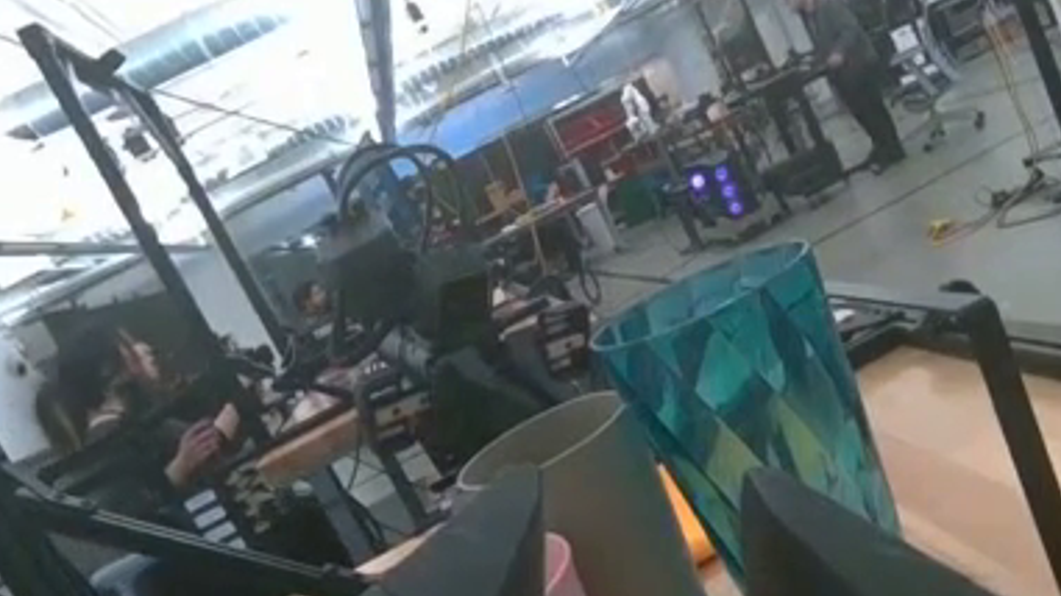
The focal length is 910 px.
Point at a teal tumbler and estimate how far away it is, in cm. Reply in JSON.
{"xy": [722, 357], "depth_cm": 30.7}
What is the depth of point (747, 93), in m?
4.757
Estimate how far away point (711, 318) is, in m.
0.303
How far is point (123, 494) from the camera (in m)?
2.044
